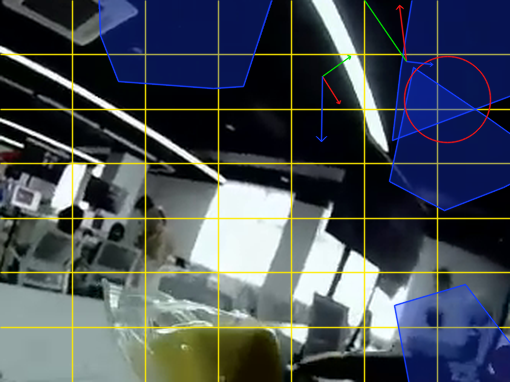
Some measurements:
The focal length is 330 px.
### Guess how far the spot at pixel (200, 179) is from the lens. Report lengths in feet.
19.9 feet.

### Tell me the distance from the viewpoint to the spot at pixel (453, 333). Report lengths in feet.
0.8 feet.

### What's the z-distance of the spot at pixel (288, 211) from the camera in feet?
16.6 feet.

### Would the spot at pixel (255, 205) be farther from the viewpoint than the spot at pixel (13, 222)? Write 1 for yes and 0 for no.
1

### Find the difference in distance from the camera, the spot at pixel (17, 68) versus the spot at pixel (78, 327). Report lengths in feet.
8.7 feet.

